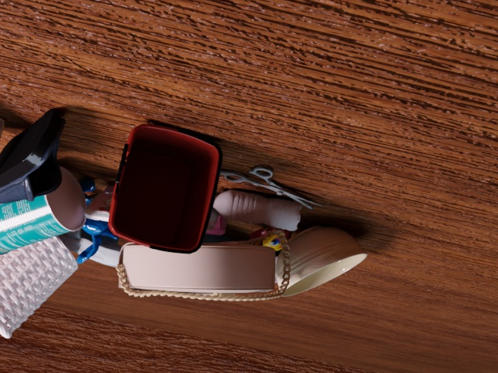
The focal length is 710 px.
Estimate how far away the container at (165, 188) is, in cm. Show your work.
Edges: (179, 131), (150, 247)
True size across the line of sight ≈ 14.4 cm
Apparent size = √((179 - 150)² + (247 - 131)²) = 120 px
Depth = focal length × true size / apparent size = 710 × 14.4 / 120 = 85.2 cm
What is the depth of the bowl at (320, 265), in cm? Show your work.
Edges: (283, 294), (366, 257)
True size across the line of sight ≈ 14.6 cm
Apparent size = √((366 - 283)² + (294 - 257)²) = 91 px
Depth = focal length × true size / apparent size = 710 × 14.6 / 91 = 113.9 cm
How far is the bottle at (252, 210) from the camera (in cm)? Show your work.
Edges: (213, 202), (300, 218)
True size across the line of sight ≈ 12.9 cm
Apparent size = √((300 - 213)² + (218 - 202)²) = 88 px
Depth = focal length × true size / apparent size = 710 × 12.9 / 88 = 104.1 cm
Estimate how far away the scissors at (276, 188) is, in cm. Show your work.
Edges: (220, 171), (321, 205)
True size across the line of sight ≈ 14.7 cm
Apparent size = √((321 - 220)² + (205 - 171)²) = 107 px
Depth = focal length × true size / apparent size = 710 × 14.7 / 107 = 97.5 cm
